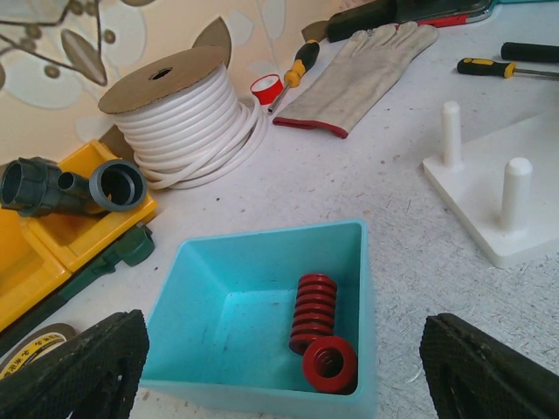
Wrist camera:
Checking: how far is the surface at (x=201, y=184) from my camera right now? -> roughly 44.4 centimeters
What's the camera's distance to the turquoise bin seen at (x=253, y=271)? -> roughly 27.4 centimeters
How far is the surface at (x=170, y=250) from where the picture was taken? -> roughly 37.8 centimeters
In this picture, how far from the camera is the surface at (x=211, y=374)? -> roughly 25.5 centimeters
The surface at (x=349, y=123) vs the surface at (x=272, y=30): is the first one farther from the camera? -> no
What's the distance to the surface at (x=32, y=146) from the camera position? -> roughly 45.3 centimeters
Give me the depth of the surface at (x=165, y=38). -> roughly 51.1 centimeters
